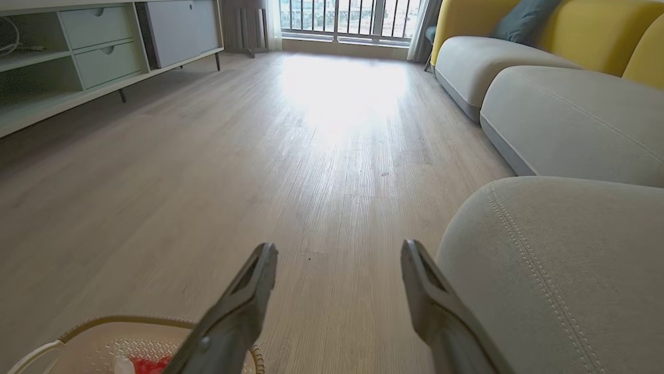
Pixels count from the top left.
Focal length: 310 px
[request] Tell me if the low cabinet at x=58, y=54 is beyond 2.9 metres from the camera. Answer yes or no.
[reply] No
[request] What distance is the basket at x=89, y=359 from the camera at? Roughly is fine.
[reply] That's 0.43 metres.
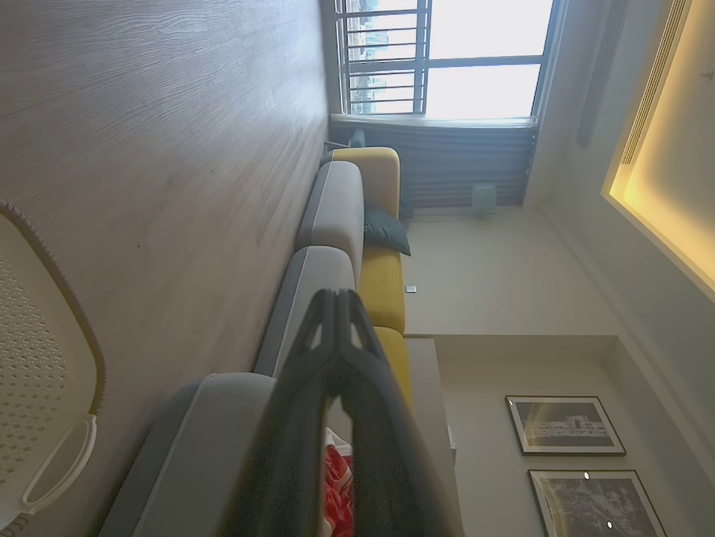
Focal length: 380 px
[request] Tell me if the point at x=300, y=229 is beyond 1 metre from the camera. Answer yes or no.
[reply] Yes
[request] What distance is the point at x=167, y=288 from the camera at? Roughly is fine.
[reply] That's 0.86 metres.
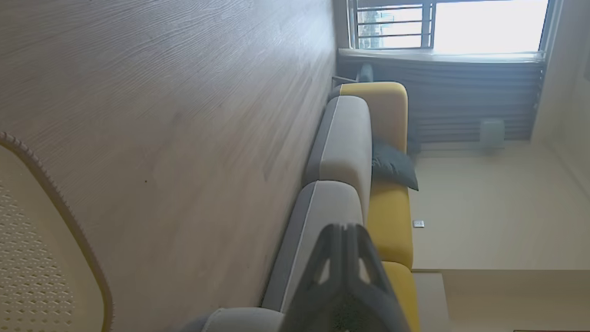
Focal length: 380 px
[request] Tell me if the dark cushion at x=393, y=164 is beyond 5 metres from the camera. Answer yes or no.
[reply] No
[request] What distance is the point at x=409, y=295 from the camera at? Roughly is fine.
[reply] That's 1.96 metres.
